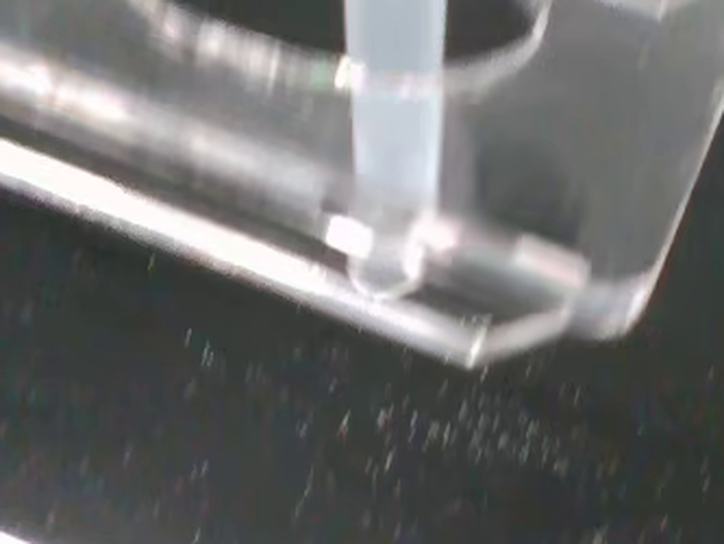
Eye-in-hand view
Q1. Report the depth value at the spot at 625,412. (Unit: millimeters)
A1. 382 mm.

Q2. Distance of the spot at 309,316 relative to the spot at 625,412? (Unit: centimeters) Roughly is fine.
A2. 10 cm.

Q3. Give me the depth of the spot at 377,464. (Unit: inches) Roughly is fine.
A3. 14 in.

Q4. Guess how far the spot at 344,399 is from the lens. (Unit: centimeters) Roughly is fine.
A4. 37 cm.

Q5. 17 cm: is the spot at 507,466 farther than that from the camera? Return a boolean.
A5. True

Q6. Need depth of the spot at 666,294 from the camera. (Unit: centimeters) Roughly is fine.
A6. 43 cm.

